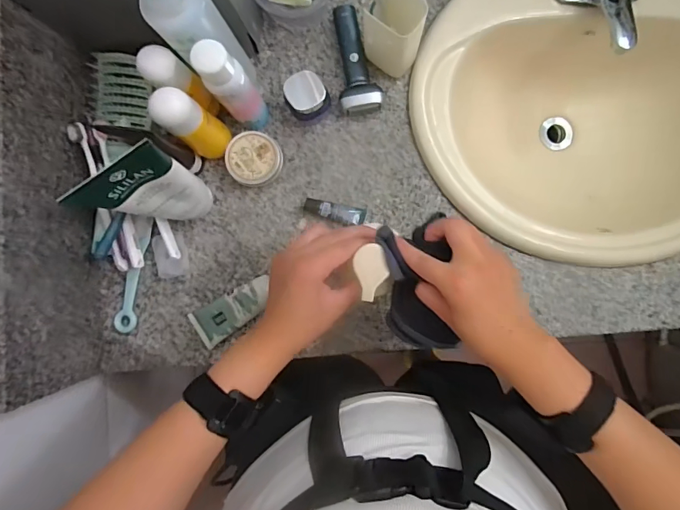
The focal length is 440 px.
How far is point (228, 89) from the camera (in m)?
0.496
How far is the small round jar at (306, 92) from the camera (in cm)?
56.8
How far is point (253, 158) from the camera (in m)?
0.553
